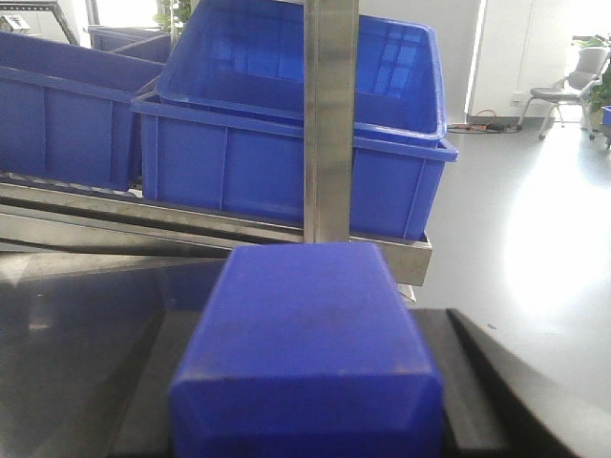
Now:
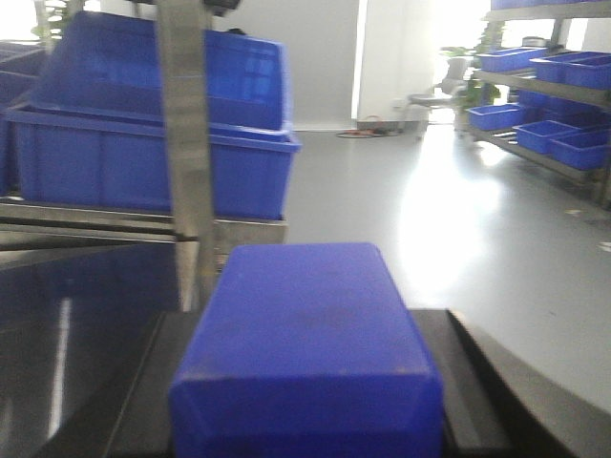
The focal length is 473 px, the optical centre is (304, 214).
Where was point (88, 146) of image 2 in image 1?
[216, 144]
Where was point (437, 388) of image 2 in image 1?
on the gripper
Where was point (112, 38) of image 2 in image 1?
[240, 23]
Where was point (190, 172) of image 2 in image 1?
[327, 179]
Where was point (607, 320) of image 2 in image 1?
out of view
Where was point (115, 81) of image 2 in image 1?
[240, 70]
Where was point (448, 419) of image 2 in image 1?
on the gripper
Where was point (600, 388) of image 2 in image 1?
out of view
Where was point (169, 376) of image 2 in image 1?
on the gripper
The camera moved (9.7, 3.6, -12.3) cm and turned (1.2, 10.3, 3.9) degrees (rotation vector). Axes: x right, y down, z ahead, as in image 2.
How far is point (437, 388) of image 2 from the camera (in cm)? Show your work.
In image 1: it moves with the camera, so can't triangulate
Depth ≈ 6.9 cm
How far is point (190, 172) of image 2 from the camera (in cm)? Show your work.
In image 1: (327, 179)
Lens distortion: small
Corrected for the turn = (327, 179) rotated by (-1.2, -10.3, -3.9) degrees = (240, 190)
Disparity in x = 240 − 190 = 50 px
Pixels from centre = 240 − 304 = -64 px
Depth = (focal length × move right − pixels from centre × move ahead) ÷ disparity = (473 × 9.7 − (-64) × (-12.3)) ÷ 50 = (4588.1 − 787.2) ÷ 50 = 3800.9 ÷ 50 = 76.0 cm
